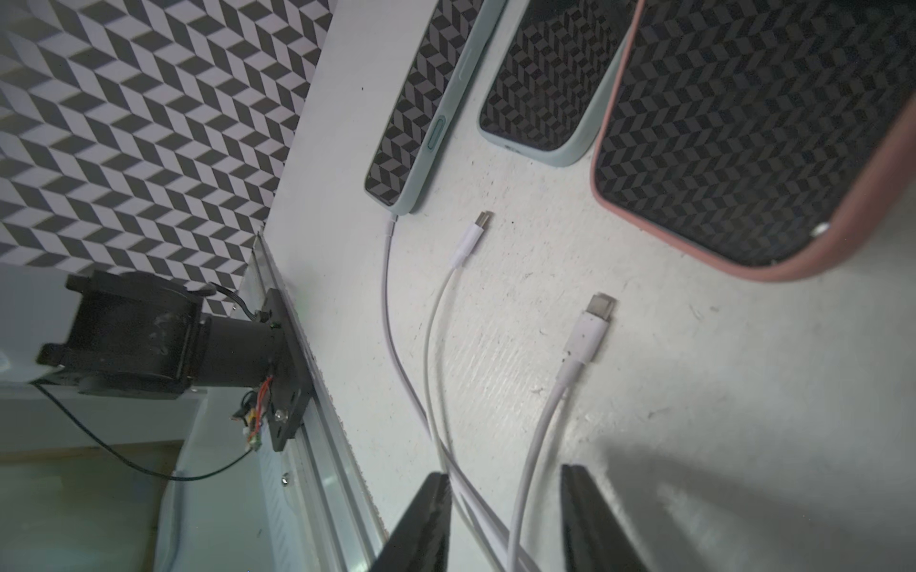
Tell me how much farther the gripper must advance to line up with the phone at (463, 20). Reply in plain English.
Depth-wise, along the approach, the phone at (463, 20) lies in front of the fingers by 177 millimeters.
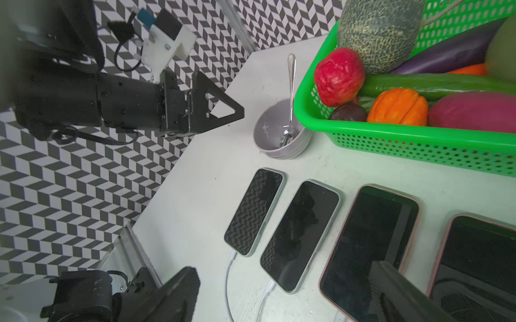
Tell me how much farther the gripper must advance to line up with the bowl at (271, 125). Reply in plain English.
Depth-wise, along the approach, the bowl at (271, 125) lies in front of the fingers by 320 millimeters.
